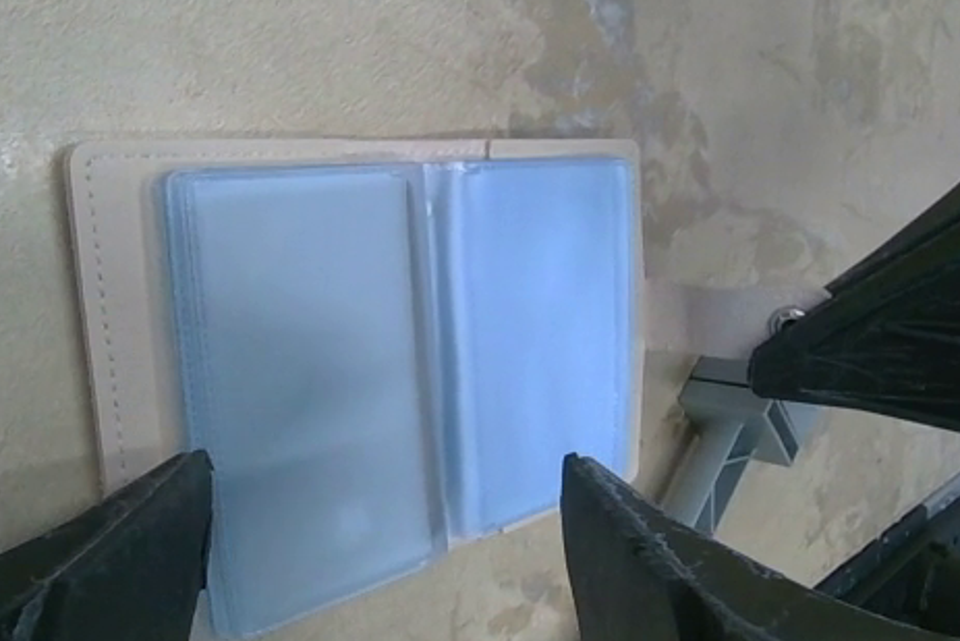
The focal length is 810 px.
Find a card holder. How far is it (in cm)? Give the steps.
Position in the image: (407, 332)
Opposite edges: (396, 165), (421, 564)
Size in pixels = sqrt((421 - 396)^2 + (564 - 165)^2) = 400 px
True size ≈ 9.6 cm
Depth = focal length * true size / size in pixels = 810 * 9.6 / 400 = 19.4 cm
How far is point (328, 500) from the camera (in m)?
0.18
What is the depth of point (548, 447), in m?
0.22
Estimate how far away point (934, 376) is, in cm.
19.9
